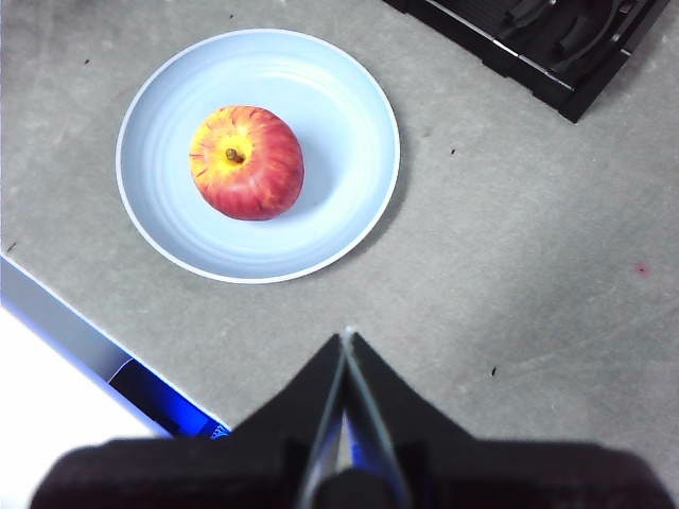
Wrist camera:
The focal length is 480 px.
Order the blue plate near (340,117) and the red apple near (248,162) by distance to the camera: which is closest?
the red apple
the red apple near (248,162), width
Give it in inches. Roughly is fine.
about 3 in
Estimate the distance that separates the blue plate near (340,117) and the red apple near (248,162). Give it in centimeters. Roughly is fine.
about 11 cm
